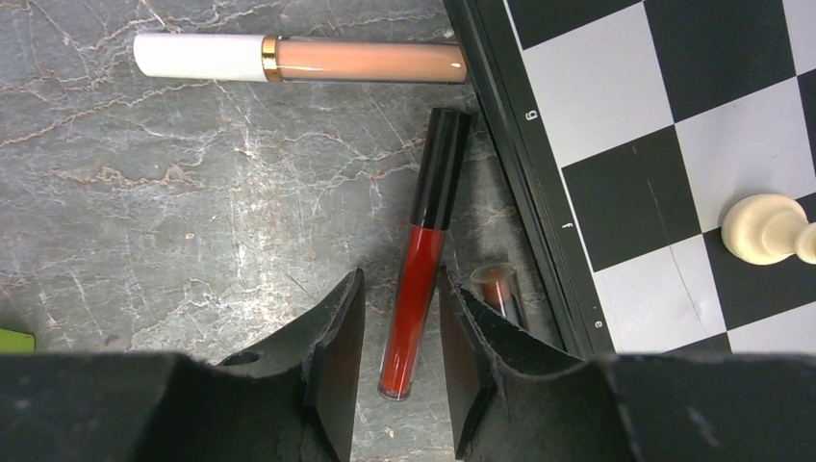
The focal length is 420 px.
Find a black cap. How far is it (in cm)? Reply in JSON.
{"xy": [448, 124], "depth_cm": 13.1}
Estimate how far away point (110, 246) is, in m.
0.15
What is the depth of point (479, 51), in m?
0.12
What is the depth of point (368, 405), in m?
0.17
